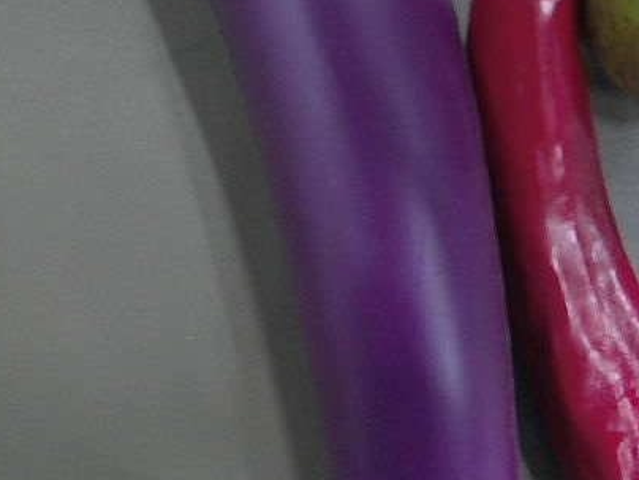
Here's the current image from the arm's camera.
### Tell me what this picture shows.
A close-up of a long, glossy purple eggplant beside a shiny, wrinkled red chili, with part of a rounded greenish-brown object at the upper right corner.

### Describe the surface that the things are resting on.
A plain, smooth grey surface

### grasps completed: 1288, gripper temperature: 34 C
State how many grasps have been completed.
1288 grasps have been completed.

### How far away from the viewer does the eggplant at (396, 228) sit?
13.0 centimeters.

